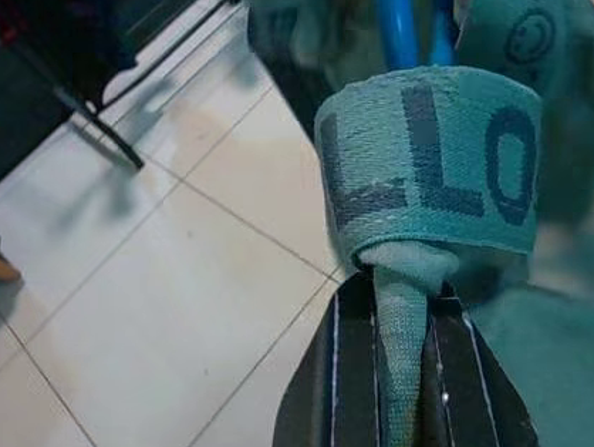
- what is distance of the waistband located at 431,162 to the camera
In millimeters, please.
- 90 mm
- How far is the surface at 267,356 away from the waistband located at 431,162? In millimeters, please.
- 1062 mm
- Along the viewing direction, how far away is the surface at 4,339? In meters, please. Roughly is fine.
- 1.40 m
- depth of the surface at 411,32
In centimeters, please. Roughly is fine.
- 12 cm
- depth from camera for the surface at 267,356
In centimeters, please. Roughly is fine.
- 112 cm
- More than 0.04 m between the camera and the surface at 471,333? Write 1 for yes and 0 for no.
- 1
